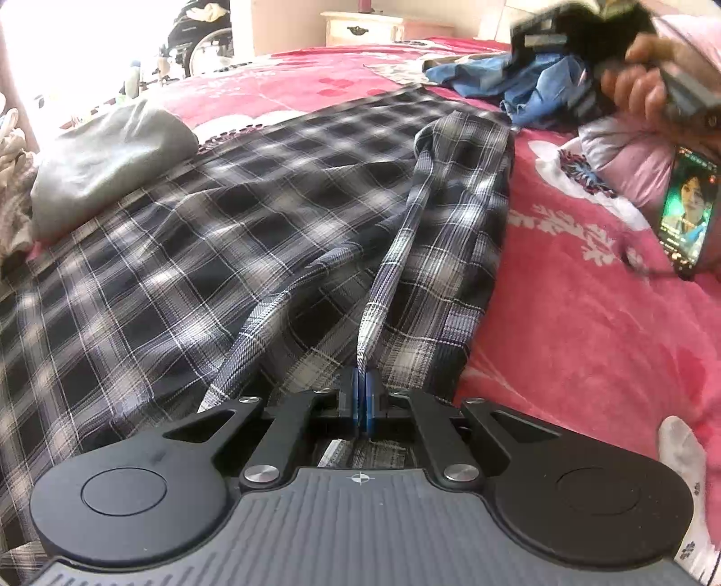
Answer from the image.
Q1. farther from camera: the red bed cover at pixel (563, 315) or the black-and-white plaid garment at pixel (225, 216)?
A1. the black-and-white plaid garment

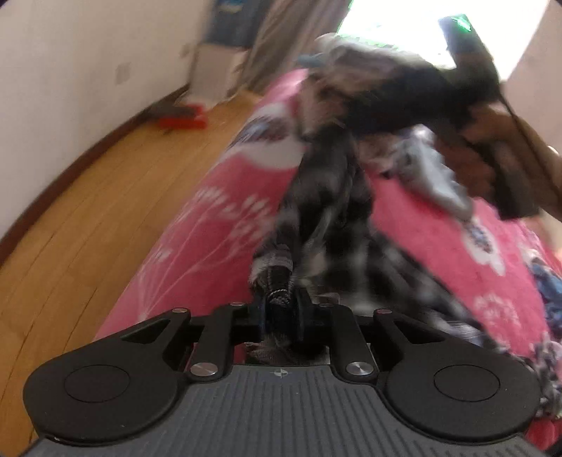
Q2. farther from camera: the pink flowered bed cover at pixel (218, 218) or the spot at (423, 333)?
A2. the pink flowered bed cover at pixel (218, 218)

